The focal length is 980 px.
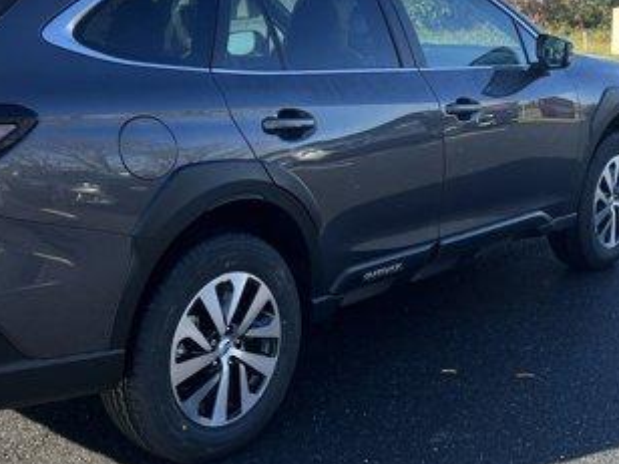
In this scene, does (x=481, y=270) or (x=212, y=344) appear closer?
(x=212, y=344)

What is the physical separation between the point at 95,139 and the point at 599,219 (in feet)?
11.4

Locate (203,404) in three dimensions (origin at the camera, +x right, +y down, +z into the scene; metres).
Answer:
(-0.37, 0.59, 3.39)

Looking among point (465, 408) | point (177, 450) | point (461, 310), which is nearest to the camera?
point (177, 450)

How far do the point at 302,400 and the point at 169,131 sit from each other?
140cm

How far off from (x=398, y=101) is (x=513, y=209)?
1110mm

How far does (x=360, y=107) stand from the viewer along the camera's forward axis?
376 centimetres

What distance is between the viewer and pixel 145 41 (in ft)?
10.3

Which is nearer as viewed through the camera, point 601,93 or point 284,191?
point 284,191

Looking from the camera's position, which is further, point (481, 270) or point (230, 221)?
point (481, 270)

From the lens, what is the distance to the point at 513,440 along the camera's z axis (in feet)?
11.9

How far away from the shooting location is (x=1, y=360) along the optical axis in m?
2.78

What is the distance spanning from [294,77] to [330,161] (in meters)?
0.34

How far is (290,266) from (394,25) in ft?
3.85

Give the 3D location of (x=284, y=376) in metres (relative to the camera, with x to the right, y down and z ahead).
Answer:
(-0.09, 0.53, 3.62)

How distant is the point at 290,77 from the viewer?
11.7ft

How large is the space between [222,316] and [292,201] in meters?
0.48

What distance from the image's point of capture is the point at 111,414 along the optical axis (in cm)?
327

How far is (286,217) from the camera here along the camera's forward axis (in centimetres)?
353

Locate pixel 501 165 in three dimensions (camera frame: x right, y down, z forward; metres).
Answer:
(0.88, -0.31, 4.57)

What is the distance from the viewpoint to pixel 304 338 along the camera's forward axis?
4.65 m

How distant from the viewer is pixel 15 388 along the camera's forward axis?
2836 millimetres

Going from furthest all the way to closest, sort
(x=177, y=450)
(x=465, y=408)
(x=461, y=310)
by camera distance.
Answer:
(x=461, y=310) > (x=465, y=408) > (x=177, y=450)
